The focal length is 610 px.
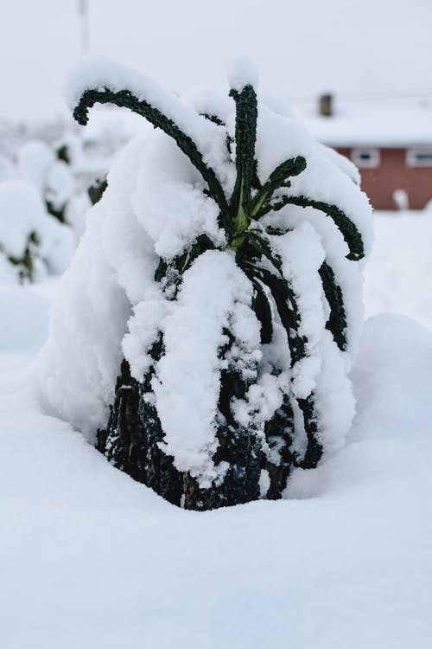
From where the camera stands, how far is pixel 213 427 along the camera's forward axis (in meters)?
1.40

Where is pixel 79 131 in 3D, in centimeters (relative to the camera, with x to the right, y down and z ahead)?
(-858, -1210, 3834)

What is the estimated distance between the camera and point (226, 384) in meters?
1.46

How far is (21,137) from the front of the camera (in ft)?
155

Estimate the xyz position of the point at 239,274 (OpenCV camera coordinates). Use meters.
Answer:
(0.06, -0.12, 1.48)

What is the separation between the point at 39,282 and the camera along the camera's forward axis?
9375 millimetres

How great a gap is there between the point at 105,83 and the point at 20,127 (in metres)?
54.3

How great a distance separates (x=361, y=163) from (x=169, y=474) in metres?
23.3

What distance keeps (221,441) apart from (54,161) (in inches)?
494

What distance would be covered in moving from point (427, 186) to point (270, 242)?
76.8 ft

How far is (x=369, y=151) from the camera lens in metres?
23.1

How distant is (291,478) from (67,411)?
0.62m

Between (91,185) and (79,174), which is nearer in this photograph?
(91,185)

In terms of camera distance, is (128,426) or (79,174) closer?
(128,426)

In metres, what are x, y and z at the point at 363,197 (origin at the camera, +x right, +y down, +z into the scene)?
(0.38, -0.33, 1.58)

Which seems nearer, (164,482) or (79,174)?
(164,482)

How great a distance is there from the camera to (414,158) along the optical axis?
22.8 metres

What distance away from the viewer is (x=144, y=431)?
1532 millimetres

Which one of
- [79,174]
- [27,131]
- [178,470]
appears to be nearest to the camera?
[178,470]

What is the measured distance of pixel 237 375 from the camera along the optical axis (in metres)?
1.45

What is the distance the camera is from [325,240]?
5.31 ft

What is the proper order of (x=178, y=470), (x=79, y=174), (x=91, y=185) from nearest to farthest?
1. (x=178, y=470)
2. (x=91, y=185)
3. (x=79, y=174)

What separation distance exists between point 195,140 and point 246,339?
19.5 inches
